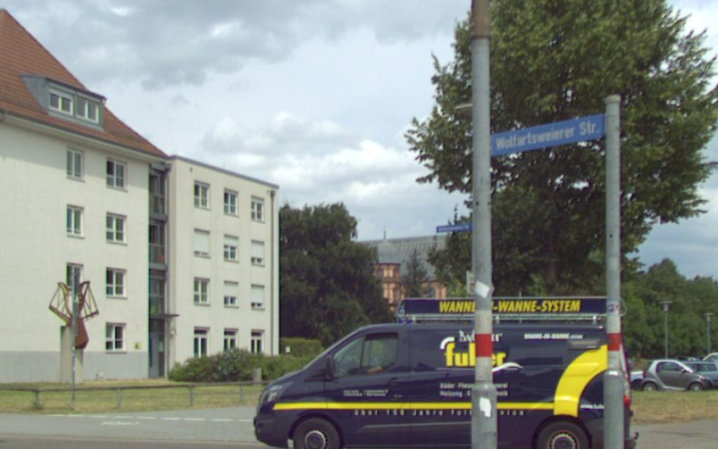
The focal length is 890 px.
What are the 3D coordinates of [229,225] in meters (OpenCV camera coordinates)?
(-7.88, 0.06, 53.33)

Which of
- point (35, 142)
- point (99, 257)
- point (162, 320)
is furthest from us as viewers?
point (162, 320)

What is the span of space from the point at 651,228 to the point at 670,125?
2398 mm

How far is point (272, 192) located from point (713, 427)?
137ft

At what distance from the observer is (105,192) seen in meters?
44.0

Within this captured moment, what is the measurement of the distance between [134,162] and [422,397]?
121 feet

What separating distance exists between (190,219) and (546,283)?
3075 cm

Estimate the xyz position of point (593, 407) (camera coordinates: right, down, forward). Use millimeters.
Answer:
(3039, 2337, 11786)

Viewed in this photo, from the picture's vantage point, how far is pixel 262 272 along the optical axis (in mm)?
56064

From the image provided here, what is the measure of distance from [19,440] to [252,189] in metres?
40.0

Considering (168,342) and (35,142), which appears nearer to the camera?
(35,142)

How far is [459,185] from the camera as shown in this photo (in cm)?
2288

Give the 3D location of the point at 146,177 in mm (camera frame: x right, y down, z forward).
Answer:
(-11304, -2437, 46845)

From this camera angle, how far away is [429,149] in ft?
72.8

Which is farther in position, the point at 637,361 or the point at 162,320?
the point at 162,320

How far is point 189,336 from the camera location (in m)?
49.0

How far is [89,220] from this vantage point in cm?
4277

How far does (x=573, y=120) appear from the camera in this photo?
8.23 m

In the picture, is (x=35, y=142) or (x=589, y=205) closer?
(x=589, y=205)

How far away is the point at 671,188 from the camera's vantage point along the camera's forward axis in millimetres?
21917

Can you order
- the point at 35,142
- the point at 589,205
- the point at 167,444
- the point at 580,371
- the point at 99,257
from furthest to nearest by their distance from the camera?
the point at 99,257
the point at 35,142
the point at 589,205
the point at 167,444
the point at 580,371

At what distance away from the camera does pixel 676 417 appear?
11852mm

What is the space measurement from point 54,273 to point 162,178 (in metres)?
10.6
